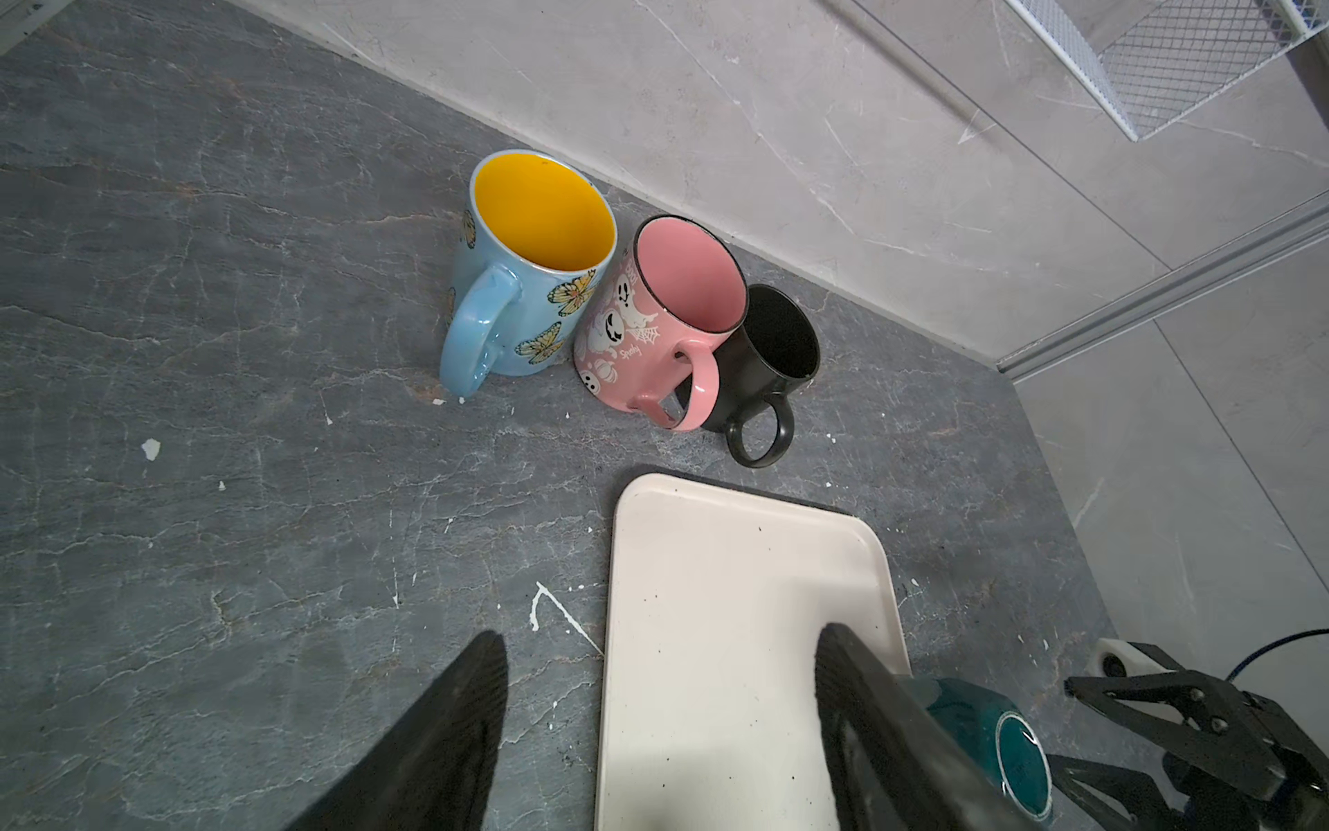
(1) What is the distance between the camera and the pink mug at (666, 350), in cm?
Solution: 29.3 centimeters
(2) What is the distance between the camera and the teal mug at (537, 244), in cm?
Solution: 31.9 centimeters
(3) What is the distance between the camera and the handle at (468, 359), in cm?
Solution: 24.0 centimeters
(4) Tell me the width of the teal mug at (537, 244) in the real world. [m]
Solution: 0.080 meters
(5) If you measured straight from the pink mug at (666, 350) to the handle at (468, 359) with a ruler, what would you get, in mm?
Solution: 116 millimeters
